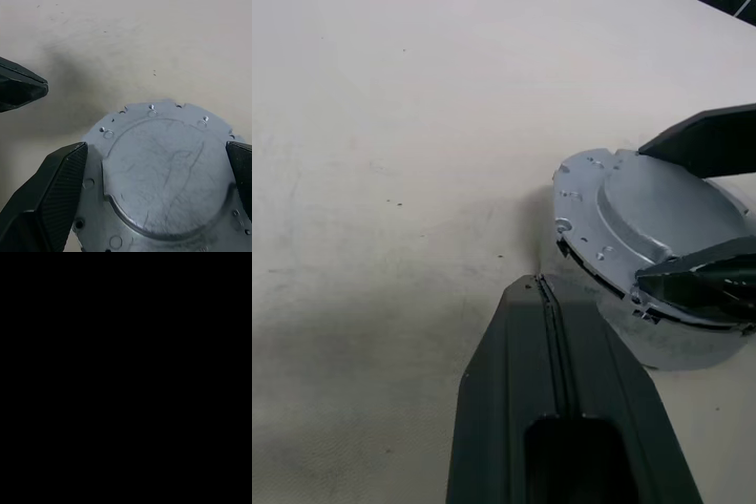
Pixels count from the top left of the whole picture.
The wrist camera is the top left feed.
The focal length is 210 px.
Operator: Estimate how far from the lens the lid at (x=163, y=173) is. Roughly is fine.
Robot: 4 inches
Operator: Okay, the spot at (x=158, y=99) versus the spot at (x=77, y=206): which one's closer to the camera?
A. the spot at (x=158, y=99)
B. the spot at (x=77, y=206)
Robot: B
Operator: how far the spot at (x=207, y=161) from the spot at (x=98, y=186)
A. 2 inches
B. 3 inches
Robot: A
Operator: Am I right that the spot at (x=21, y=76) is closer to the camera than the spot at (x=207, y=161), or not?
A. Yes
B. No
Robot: B
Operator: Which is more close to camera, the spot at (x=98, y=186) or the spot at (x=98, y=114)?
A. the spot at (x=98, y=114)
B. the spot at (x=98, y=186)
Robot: B
